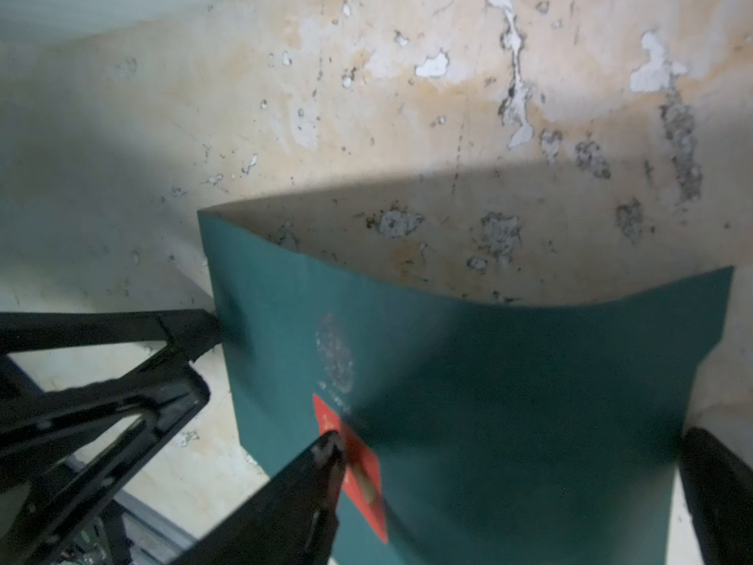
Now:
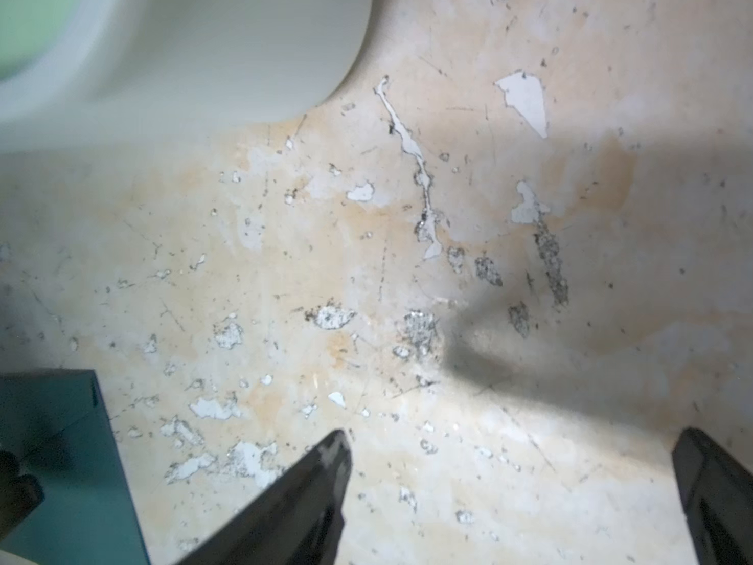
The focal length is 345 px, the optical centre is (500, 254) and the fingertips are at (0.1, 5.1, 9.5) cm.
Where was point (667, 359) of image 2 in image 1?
out of view
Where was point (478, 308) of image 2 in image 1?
[575, 208]
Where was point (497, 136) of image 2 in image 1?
out of view
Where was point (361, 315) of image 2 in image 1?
[430, 220]
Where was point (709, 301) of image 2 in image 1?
out of view
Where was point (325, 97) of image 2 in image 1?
out of view
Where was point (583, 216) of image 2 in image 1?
[735, 76]
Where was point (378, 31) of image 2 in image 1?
out of view
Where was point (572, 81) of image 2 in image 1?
out of view
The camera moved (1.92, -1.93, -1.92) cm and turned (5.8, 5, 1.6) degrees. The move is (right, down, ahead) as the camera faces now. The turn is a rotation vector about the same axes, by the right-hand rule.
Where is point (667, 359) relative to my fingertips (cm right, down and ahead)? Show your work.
Same point in image 1: out of view, so can't triangulate
Depth by eye ≈ 10.2 cm
Right of the camera ≈ 4.9 cm
Down from the camera ≈ 2.9 cm
From the fingertips = (right, down, depth) - fingertips = (4.9, 2.9, 10.2) - (0.1, 5.1, 9.5) = (4.8, -2.2, 0.7) cm
Between the fingers? no
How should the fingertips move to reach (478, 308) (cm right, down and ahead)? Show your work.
Same point in image 1: (575, 208)
Lens distortion: small, but non-square pixels can throw off triangulation
Depth by eye ≈ 11.5 cm
Right of the camera = (x - centre x) · depth / focal length = (478 - 500) · 11.5 / 345 = -0.7 cm
Down from the camera = (y - centre y) · depth / focal length = (308 - 254) · 11.5 / 345 = 1.8 cm
From the fingertips = (right, down, depth) - fingertips = (-0.7, 1.8, 11.5) - (0.1, 5.1, 9.5) = (-0.8, -3.3, 2.0) cm
Between the fingers? no
